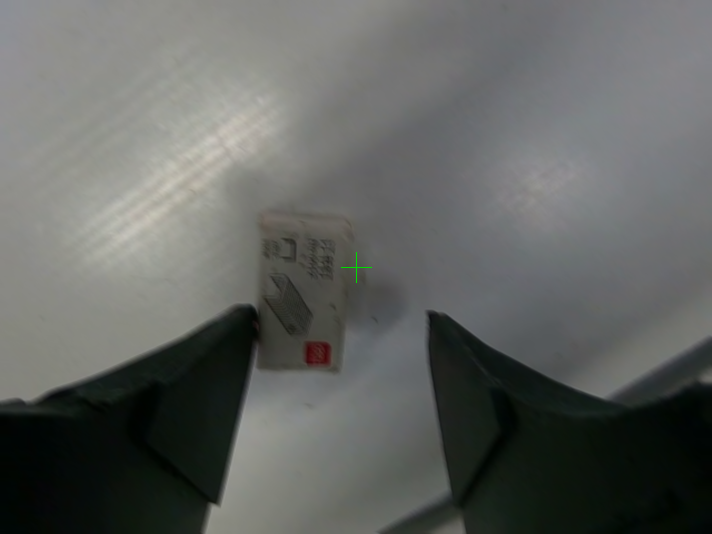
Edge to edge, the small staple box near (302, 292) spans 28 millimeters.
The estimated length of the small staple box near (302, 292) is 54 millimeters.
